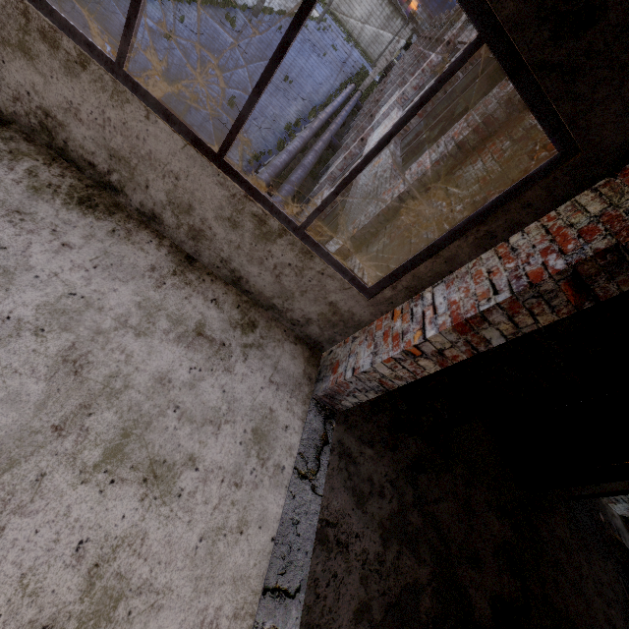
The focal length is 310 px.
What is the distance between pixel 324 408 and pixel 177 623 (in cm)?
162

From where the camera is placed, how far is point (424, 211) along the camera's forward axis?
11.0ft

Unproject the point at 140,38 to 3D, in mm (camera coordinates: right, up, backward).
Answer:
(-6890, 10889, -12422)

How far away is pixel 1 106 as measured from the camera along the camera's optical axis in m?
2.15

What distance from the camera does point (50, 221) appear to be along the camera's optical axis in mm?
2045

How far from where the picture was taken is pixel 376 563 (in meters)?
2.36

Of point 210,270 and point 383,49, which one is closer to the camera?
point 210,270

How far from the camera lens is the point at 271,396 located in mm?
2496

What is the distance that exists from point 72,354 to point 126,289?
56cm

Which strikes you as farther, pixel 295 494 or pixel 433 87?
pixel 295 494

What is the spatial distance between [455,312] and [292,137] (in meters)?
18.1

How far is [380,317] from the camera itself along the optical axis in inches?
105

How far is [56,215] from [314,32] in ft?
158

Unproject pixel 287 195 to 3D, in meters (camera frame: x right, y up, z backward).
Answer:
(-0.97, 4.30, -11.34)

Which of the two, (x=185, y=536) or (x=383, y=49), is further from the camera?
(x=383, y=49)

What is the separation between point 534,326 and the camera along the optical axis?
1.81 meters

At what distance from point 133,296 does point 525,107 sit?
3795 millimetres

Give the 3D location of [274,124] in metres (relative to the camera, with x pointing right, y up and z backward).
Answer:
(-2.13, 10.18, -16.83)

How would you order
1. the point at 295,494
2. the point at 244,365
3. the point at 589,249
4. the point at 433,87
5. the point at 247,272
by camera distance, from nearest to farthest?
the point at 589,249
the point at 433,87
the point at 295,494
the point at 244,365
the point at 247,272

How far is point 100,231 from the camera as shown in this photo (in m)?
2.24

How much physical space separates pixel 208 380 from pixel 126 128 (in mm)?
1772

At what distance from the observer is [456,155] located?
131 inches

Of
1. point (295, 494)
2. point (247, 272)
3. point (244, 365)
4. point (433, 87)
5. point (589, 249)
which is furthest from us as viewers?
point (247, 272)
